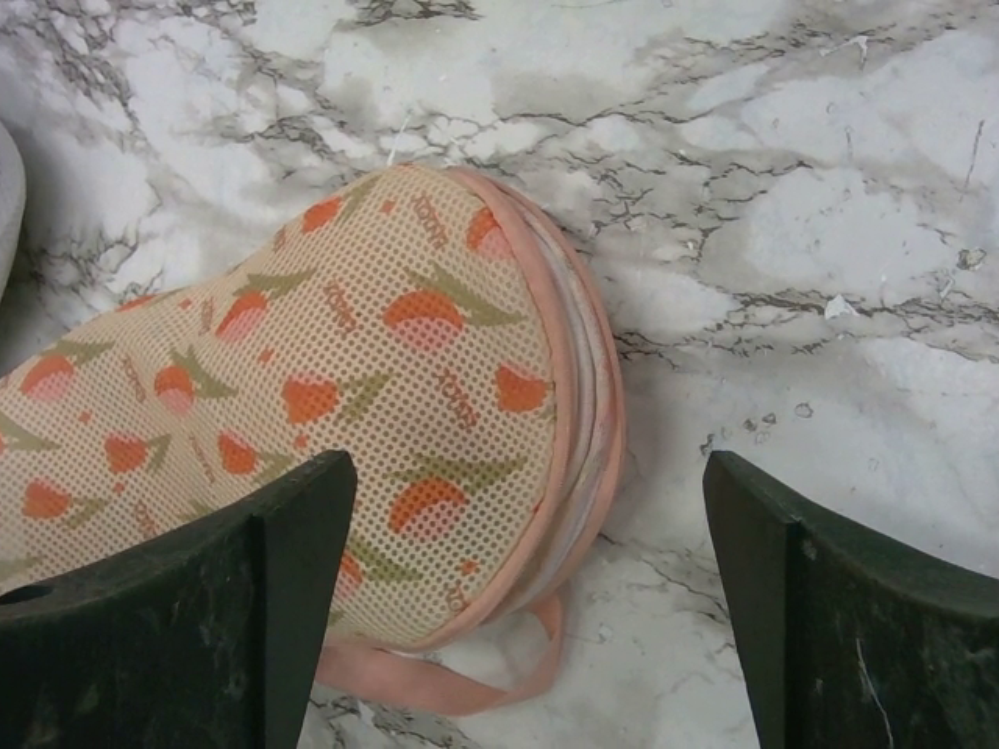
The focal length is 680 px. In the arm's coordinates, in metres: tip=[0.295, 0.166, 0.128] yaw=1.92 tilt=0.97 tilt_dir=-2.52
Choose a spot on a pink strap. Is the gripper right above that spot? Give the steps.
Pink strap: at (378, 674)
Going straight down, the gripper lands at: (647, 438)
Gap right in the picture ≈ -0.119 m
Gap up in the picture ≈ -0.104 m
Picture right, in the arm's axes = (cos(yaw), sin(yaw)) = (cos(1.92), sin(1.92)) = (-0.342, 0.940)
Picture up, in the arm's axes = (-sin(yaw), cos(yaw)) = (-0.940, -0.342)
Move = gap right · picture right + gap up · picture up = -0.119 · (-0.342, 0.940) + (-0.104) · (-0.940, -0.342) = (0.138, -0.076) m
New position = tip + move = (0.295, 0.166) + (0.138, -0.076) = (0.433, 0.090) m
Distance to move = √(0.138² + (-0.076)²) = 0.158 m
Lined up (within 0.02 m)? 0.158 ≥ 0.02, so no
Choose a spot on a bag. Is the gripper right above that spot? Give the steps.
Bag: at (397, 342)
Going straight down, the gripper lands at: (647, 438)
Gap right in the picture ≈ -0.078 m
Gap up in the picture ≈ 0.036 m
Picture right, in the arm's axes = (cos(yaw), sin(yaw)) = (cos(1.92), sin(1.92)) = (-0.342, 0.940)
Picture up, in the arm's axes = (-sin(yaw), cos(yaw)) = (-0.940, -0.342)
Move = gap right · picture right + gap up · picture up = -0.078 · (-0.342, 0.940) + 0.036 · (-0.940, -0.342) = (-0.007, -0.086) m
New position = tip + move = (0.295, 0.166) + (-0.007, -0.086) = (0.288, 0.080) m
Distance to move = √((-0.007)² + (-0.086)²) = 0.086 m
Lined up (within 0.02 m)? 0.086 ≥ 0.02, so no
